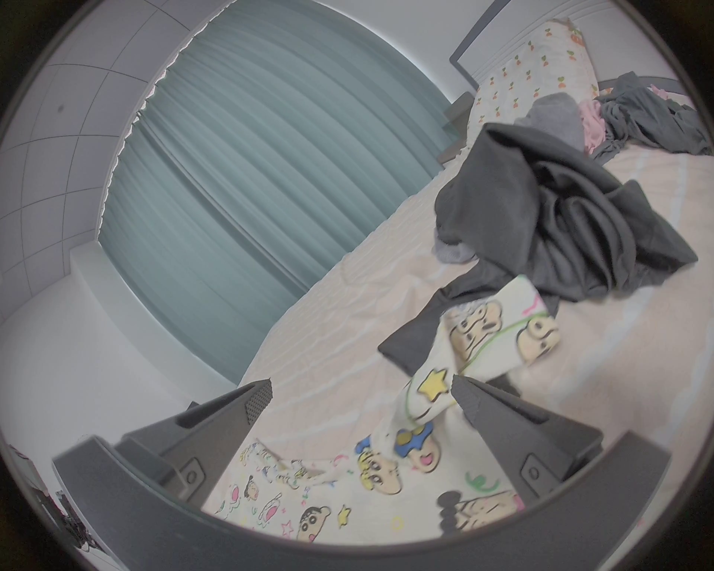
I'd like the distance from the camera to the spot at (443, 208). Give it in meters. 0.197 meters
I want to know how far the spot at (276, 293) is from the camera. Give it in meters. 1.445 meters
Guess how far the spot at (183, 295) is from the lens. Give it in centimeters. 145.8 centimeters
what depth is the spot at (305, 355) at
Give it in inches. 18.2 inches
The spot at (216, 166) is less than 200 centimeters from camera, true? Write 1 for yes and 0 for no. 1
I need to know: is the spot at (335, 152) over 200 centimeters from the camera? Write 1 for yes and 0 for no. 0
